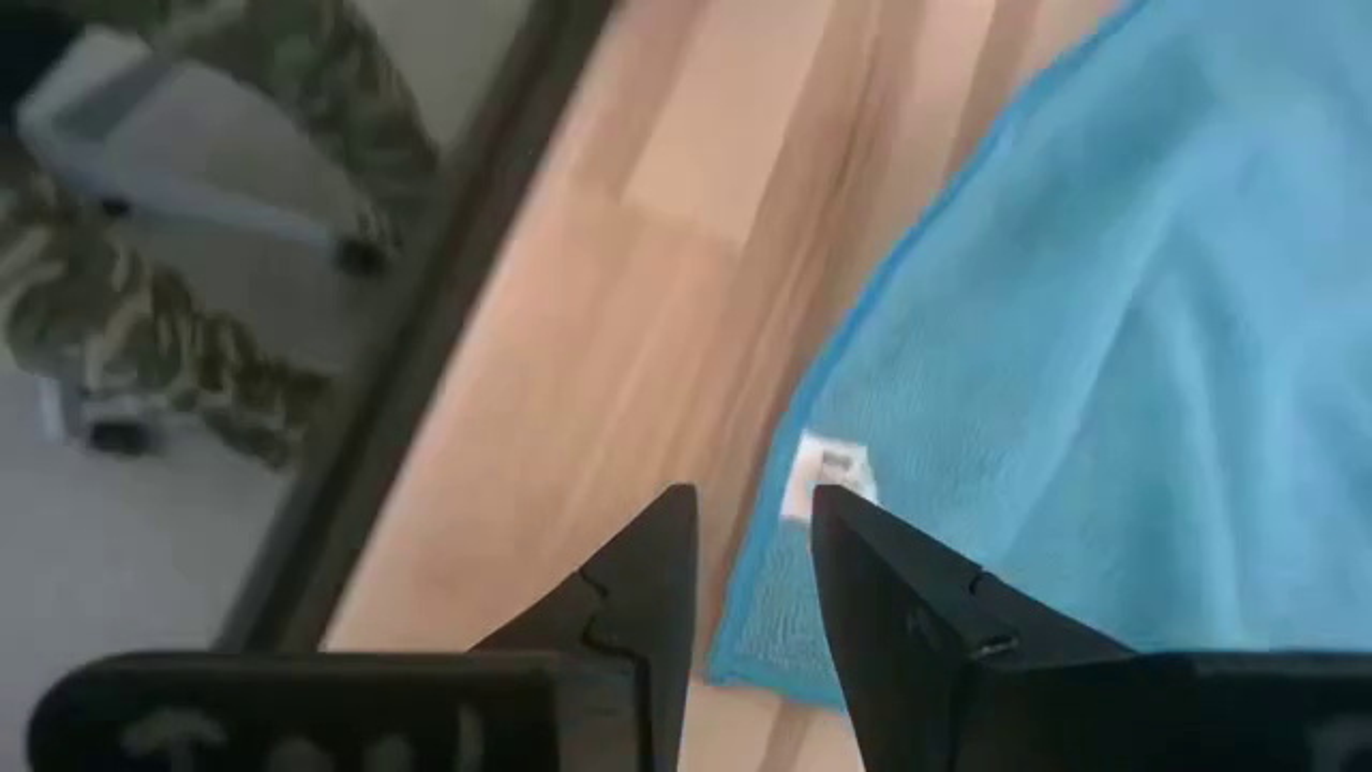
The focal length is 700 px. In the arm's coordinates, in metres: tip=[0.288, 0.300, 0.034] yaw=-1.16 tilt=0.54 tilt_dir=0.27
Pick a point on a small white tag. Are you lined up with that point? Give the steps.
Small white tag: at (830, 459)
Going straight down, the gripper lands at: (718, 512)
Gap right in the picture ~ 0.027 m
Gap up in the picture ~ 0.012 m
Picture right, in the arm's axes = (cos(yaw), sin(yaw)) = (cos(-1.16), sin(-1.16)) = (0.399, -0.917)
Picture up, in the arm's axes = (-sin(yaw), cos(yaw)) = (0.917, 0.399)
Move = gap right * picture right + gap up * picture up = 0.027 * (0.399, -0.917) + 0.012 * (0.917, 0.399) = (0.022, -0.020) m
Goal = tip + move = (0.288, 0.300) + (0.022, -0.020) = (0.310, 0.280) m
Length of the move = sqrt(0.022**2 + (-0.020)**2) = 0.030 m
Lined up (within 0.02 m)? 0.030 >= 0.02, so no
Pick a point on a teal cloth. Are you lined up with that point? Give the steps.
Teal cloth: at (1087, 374)
Going straight down, the gripper lands at: (718, 512)
Gap right in the picture ~ 0.094 m
Gap up in the picture ~ 0.035 m
Picture right, in the arm's axes = (cos(yaw), sin(yaw)) = (cos(-1.16), sin(-1.16)) = (0.399, -0.917)
Picture up, in the arm's axes = (-sin(yaw), cos(yaw)) = (0.917, 0.399)
Move = gap right * picture right + gap up * picture up = 0.094 * (0.399, -0.917) + 0.035 * (0.917, 0.399) = (0.070, -0.072) m
Goal = tip + move = (0.288, 0.300) + (0.070, -0.072) = (0.358, 0.228) m
Length of the move = sqrt(0.070**2 + (-0.072)**2) = 0.100 m
Lined up (within 0.02 m)? 0.100 >= 0.02, so no
